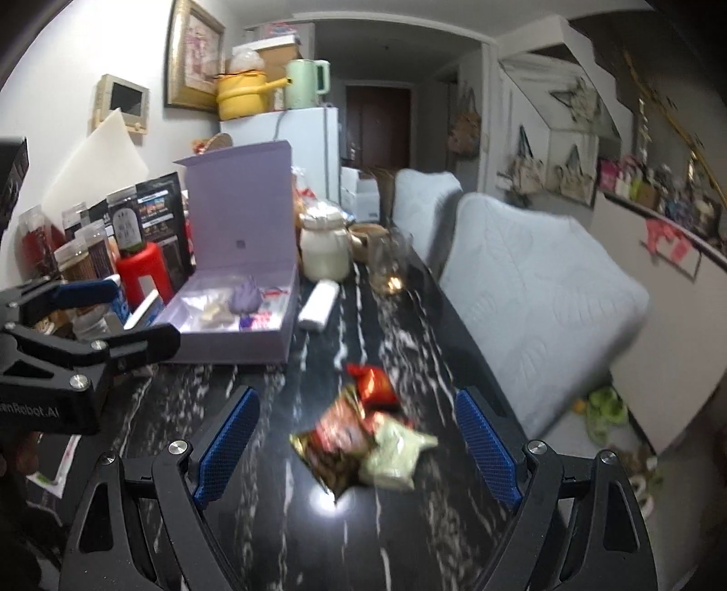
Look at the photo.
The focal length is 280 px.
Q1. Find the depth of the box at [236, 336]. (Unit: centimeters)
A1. 34.7 cm

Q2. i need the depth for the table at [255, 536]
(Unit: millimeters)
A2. 178 mm

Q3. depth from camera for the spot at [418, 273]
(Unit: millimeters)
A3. 611 mm

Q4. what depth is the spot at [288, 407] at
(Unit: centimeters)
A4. 31.2 cm

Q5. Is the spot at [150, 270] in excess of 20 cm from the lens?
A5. yes

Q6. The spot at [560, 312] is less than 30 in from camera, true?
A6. yes

